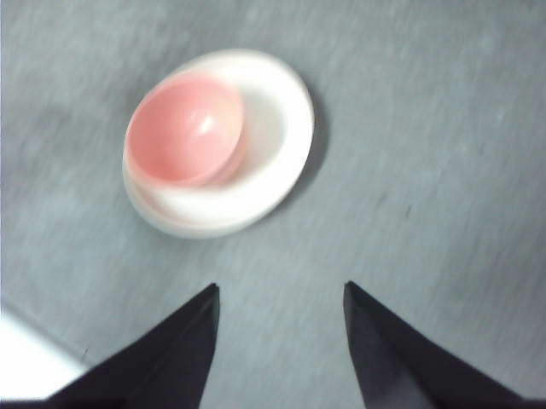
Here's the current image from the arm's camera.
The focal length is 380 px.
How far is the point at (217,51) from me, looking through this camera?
44.4 centimetres.
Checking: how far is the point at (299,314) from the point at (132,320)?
16.0 centimetres.
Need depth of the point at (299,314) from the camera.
32.5 centimetres.
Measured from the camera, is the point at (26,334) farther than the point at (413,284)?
Yes.
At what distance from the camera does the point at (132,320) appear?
36.3 centimetres.
